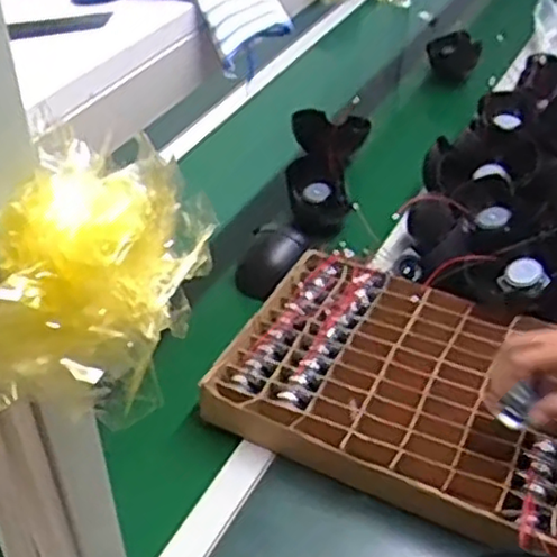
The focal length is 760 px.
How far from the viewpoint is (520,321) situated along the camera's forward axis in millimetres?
948

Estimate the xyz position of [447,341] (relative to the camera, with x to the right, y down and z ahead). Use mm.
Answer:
(201, 77, 924)

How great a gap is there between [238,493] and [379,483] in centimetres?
15.1

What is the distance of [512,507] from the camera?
0.75 meters

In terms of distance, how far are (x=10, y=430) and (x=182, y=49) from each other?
0.949 ft

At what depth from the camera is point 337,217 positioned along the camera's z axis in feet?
3.85

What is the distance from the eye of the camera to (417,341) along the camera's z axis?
36.25 inches

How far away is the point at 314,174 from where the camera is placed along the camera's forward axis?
1.19 meters

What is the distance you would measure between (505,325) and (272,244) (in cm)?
33.5

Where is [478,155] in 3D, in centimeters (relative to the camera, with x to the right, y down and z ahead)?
(30.0, -18.2, 119.7)

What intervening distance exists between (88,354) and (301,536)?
50.9 centimetres

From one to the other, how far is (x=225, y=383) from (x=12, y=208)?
1.834 ft

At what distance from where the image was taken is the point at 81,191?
0.33 m

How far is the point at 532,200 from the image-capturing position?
1042mm

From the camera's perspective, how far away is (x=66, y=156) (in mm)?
363

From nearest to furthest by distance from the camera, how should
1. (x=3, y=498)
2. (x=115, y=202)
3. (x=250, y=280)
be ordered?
(x=115, y=202), (x=3, y=498), (x=250, y=280)

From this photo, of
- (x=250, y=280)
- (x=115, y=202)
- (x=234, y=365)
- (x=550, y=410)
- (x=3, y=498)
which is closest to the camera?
(x=115, y=202)

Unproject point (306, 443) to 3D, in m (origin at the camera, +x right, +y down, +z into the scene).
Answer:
(0.029, 0.176, 0.806)

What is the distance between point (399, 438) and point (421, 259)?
34.4cm

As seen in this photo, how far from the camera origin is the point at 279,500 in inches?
31.78

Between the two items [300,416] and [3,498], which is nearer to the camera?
[3,498]

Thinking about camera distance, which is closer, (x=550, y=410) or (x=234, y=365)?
(x=550, y=410)

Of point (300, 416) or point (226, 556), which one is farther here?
point (300, 416)
